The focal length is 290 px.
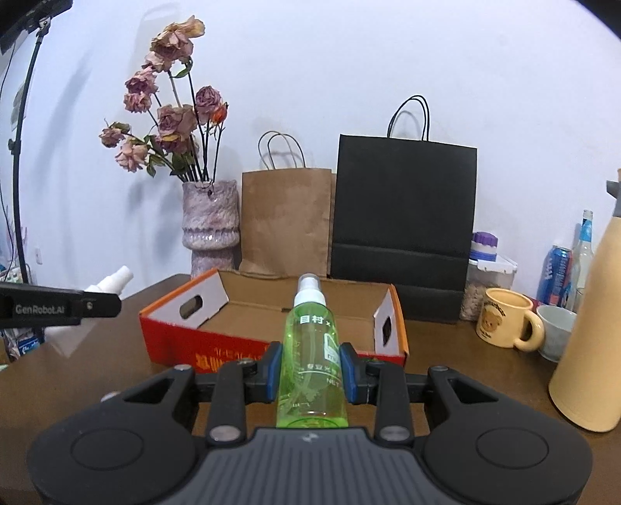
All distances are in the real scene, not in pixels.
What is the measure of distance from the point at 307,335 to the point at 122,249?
3.100 feet

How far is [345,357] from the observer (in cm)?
11.6

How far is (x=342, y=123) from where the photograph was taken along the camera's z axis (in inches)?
21.80

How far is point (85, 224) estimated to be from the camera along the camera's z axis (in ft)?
2.776

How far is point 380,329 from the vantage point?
0.426 metres

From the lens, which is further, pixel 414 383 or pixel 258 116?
pixel 258 116

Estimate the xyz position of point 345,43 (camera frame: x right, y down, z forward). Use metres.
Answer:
(0.076, -0.537, 0.487)

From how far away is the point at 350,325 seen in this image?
491mm

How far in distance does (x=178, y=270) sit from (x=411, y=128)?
71.1 centimetres

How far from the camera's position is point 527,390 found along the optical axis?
0.294 m

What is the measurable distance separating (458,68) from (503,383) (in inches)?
24.56

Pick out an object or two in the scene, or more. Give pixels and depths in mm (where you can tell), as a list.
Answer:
- tall cream thermos [594, 330]
- green spray bottle [311, 365]: 114 mm
- white cup [557, 326]
- yellow mug [505, 324]: 396 mm

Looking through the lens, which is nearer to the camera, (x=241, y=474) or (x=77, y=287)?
(x=241, y=474)

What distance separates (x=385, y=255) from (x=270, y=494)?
1.612 ft

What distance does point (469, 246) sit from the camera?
0.454 m

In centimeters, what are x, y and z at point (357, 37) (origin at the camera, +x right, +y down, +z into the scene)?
(10.4, -55.2, 47.4)

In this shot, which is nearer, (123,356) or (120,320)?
(123,356)

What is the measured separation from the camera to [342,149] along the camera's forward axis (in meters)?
0.476
